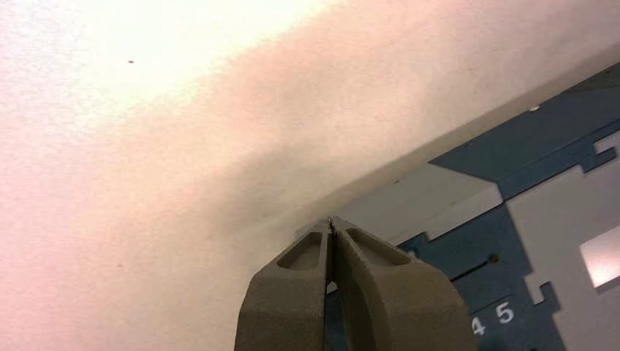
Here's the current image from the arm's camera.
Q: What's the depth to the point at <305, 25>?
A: The point at <305, 25> sits about 0.203 m away.
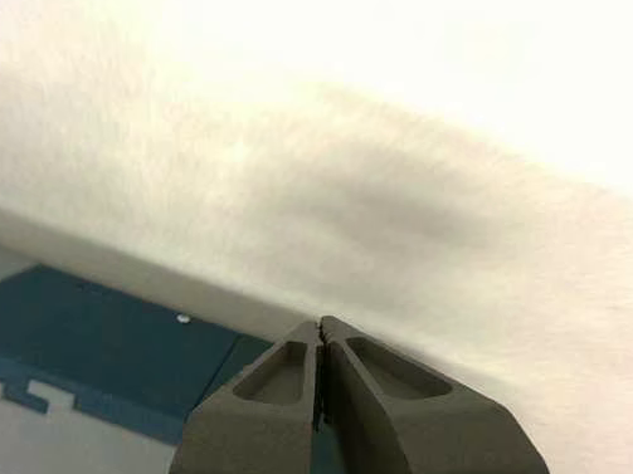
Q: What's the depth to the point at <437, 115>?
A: The point at <437, 115> sits about 0.238 m away.
